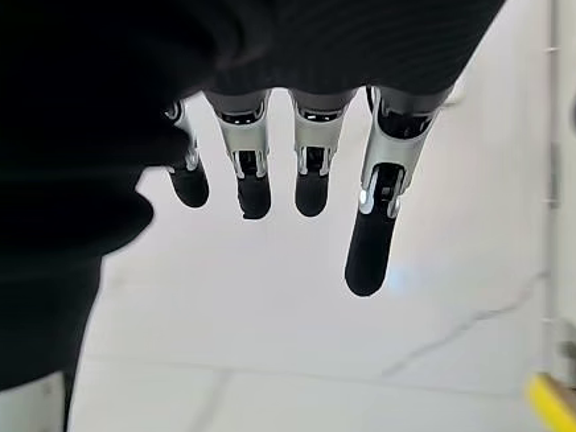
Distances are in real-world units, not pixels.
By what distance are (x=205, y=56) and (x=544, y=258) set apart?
2.808 feet

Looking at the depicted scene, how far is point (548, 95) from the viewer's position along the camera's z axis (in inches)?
30.76

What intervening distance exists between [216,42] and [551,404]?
54.4 centimetres

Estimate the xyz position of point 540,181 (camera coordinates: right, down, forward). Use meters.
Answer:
(0.456, -0.059, 0.776)

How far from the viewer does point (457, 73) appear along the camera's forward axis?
0.086 m

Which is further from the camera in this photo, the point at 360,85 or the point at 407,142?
the point at 407,142

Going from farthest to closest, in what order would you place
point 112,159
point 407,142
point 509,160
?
1. point 509,160
2. point 407,142
3. point 112,159

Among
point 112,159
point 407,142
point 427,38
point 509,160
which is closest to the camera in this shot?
point 112,159

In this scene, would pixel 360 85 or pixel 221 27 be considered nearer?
pixel 221 27

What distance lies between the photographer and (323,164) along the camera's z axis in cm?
17.4

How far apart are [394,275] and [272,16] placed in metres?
0.824

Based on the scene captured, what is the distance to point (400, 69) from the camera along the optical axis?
3.13 inches

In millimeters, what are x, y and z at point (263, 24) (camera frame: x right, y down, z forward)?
(-4, -27, 64)

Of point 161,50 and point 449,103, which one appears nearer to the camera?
point 161,50

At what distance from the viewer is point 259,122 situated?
13.6 cm

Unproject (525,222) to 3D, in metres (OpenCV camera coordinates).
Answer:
(0.435, 0.015, 0.779)

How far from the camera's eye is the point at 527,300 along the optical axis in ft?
2.511

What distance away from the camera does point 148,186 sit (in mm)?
1082

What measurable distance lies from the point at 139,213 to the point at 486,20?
6.3 centimetres

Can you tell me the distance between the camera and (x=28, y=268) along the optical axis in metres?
0.053

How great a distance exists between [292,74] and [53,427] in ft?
0.246

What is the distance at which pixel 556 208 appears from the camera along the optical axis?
716mm
